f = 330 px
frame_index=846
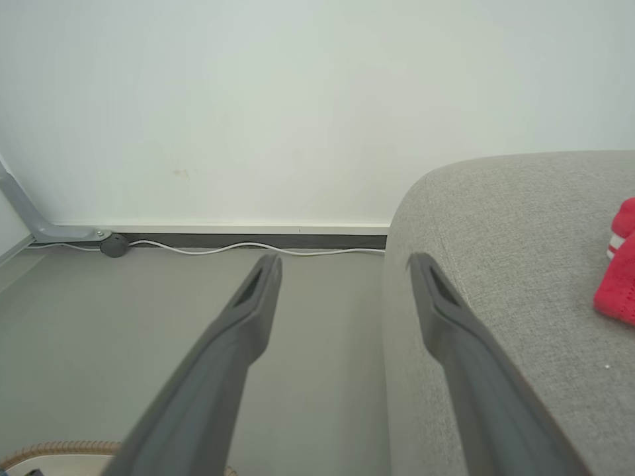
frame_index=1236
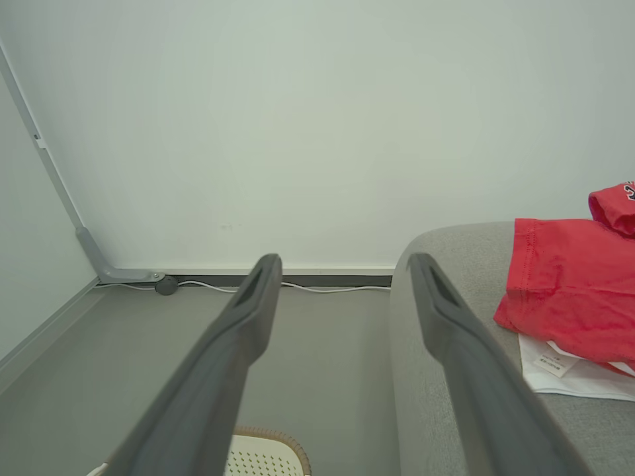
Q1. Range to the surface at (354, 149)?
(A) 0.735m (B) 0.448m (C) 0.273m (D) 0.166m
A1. A

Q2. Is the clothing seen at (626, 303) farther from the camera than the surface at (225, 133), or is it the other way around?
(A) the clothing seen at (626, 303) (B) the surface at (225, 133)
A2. B

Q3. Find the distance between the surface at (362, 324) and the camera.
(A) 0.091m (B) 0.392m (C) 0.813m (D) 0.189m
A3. C

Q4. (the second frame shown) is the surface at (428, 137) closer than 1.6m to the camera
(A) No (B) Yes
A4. B

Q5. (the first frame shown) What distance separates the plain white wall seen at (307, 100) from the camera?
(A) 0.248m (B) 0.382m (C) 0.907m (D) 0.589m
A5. D

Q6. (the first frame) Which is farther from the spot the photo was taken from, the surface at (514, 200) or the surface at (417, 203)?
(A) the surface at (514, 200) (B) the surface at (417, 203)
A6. B

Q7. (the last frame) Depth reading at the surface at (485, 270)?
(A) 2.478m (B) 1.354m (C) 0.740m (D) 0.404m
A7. D

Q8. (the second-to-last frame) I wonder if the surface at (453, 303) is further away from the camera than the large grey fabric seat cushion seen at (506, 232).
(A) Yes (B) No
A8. B

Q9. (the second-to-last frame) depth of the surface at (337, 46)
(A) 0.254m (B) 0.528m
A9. B

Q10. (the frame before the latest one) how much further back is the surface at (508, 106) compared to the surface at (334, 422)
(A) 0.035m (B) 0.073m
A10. B

